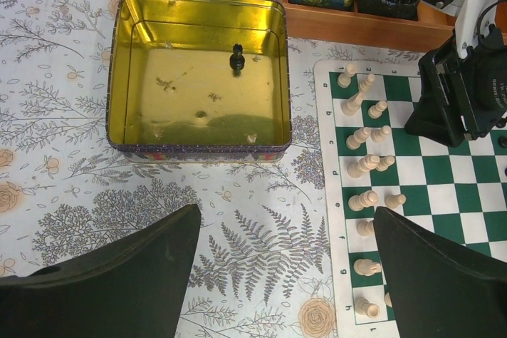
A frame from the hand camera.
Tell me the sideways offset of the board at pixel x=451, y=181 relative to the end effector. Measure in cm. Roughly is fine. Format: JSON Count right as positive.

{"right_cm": 20}

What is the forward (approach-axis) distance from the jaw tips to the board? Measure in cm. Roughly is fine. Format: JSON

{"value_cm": 16}

